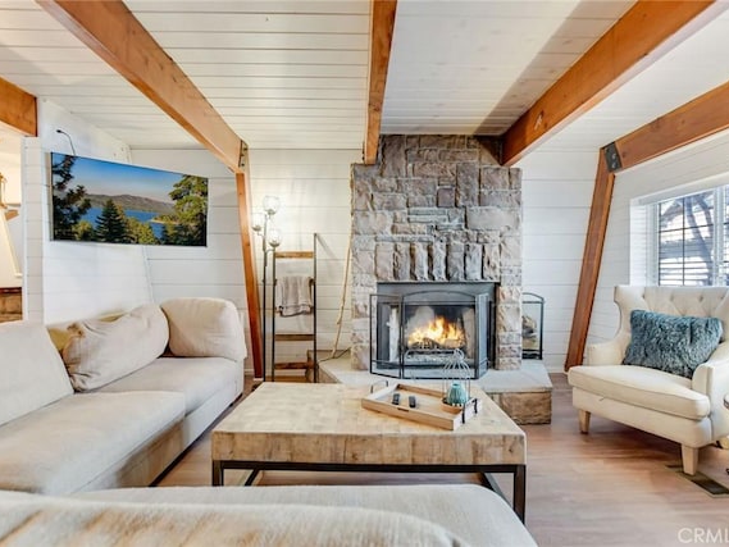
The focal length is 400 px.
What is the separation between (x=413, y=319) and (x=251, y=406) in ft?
6.08

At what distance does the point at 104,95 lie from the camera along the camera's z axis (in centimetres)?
279

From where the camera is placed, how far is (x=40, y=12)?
1896 millimetres

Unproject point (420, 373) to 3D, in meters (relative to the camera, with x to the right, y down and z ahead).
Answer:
(0.47, 0.84, 3.32)

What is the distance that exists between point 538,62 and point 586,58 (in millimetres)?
241

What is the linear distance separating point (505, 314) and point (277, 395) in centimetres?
217

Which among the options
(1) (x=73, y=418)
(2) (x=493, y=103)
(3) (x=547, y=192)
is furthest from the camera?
(3) (x=547, y=192)

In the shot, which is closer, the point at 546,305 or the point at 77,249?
the point at 77,249

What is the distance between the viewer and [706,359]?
2456 mm

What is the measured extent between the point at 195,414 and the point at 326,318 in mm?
1665

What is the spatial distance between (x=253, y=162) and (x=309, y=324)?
166 cm

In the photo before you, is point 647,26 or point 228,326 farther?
point 228,326

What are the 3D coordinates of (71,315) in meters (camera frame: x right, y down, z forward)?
(-2.27, 0.33, 3.09)

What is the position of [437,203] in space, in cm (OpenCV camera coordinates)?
(65, -62, 349)

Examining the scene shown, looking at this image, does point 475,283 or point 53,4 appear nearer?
point 53,4

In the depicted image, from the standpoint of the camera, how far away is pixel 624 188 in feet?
12.1

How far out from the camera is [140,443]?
192 centimetres

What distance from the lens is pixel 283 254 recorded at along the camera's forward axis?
3.80 metres

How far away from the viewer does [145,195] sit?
333 centimetres

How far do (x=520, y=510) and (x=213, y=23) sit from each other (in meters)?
2.63

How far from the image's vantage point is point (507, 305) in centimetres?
350

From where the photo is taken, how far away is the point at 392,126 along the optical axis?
10.7 ft

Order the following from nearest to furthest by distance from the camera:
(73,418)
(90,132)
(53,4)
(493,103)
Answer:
(53,4) < (73,418) < (493,103) < (90,132)
